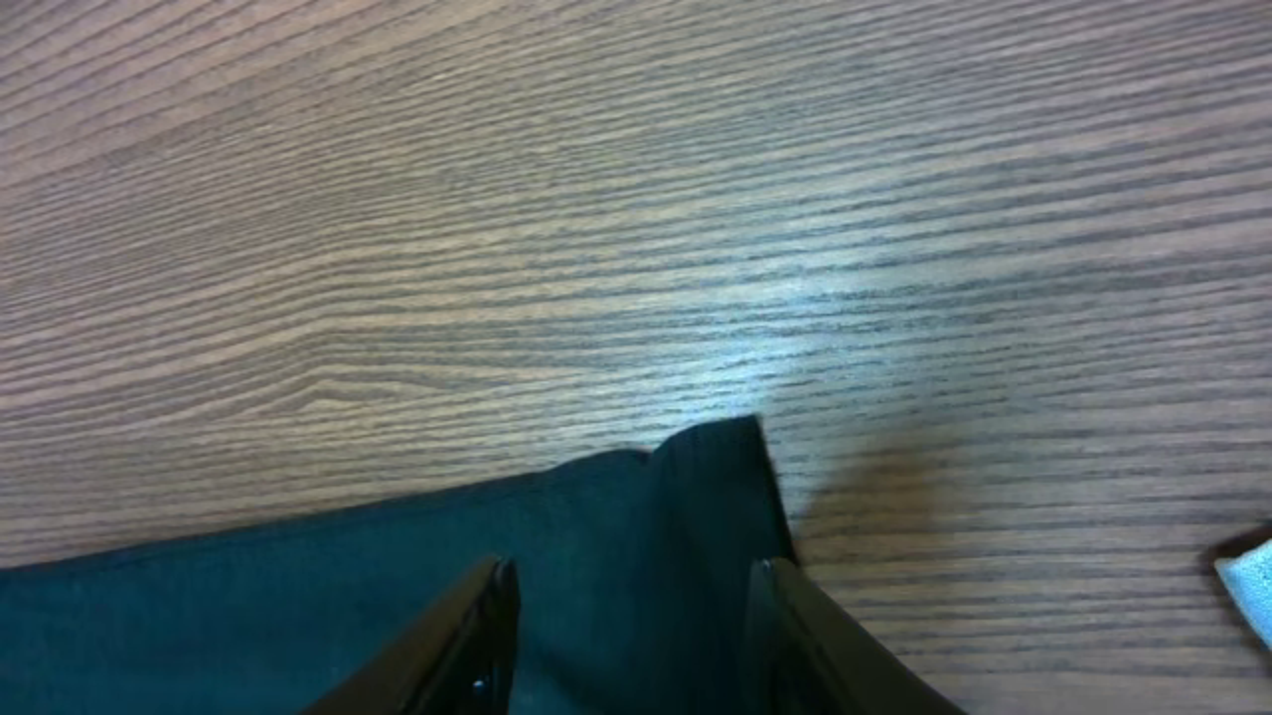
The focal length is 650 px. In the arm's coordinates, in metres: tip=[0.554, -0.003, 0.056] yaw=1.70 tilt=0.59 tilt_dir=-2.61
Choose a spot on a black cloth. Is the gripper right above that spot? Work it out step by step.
Black cloth: pixel (223, 622)
Where the gripper would land: (691, 532)
Gap right in the picture ≈ -0.136 m
Gap up in the picture ≈ -0.033 m
Picture right, in the arm's axes = (cos(yaw), sin(yaw)) = (cos(1.70), sin(1.70)) = (-0.129, 0.992)
Picture up, in the arm's axes = (-sin(yaw), cos(yaw)) = (-0.992, -0.129)
Move = gap right · picture right + gap up · picture up = -0.136 · (-0.129, 0.992) + (-0.033) · (-0.992, -0.129) = (0.050, -0.131) m
New position = tip + move = (0.554, -0.003) + (0.050, -0.131) = (0.604, -0.134) m
Length of the move = √(0.050² + (-0.131)²) = 0.140 m
Lined up (within 0.02 m)? 0.140 ≥ 0.02, so no
